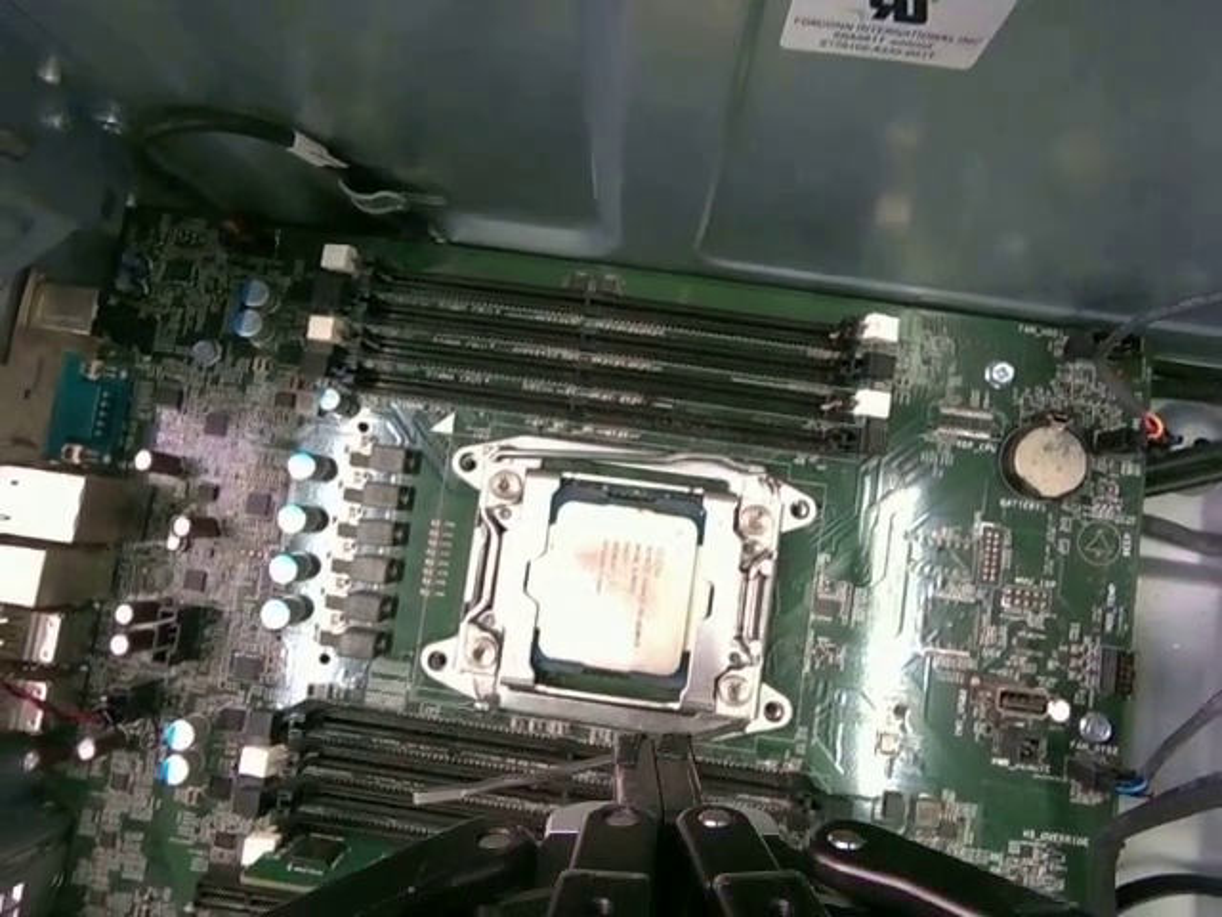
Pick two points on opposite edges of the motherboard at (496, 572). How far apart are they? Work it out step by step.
True size ≈ 29.2 cm
Edges: (113, 560), (1133, 594)
Size in the image = √((1133 - 113)² + (594 - 560)²) = 1021 px
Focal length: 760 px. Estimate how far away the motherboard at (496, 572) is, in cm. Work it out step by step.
Distance from the camera = focal length · true size / size in the image = 760 · 29.2 / 1021 = 21.7 cm
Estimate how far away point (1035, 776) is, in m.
0.21
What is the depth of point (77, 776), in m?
0.21
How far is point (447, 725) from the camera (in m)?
0.21
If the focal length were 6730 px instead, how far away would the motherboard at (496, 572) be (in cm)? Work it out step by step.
Distance from the camera = focal length · true size / size in the image = 6730 · 29.2 / 1021 = 192.5 cm
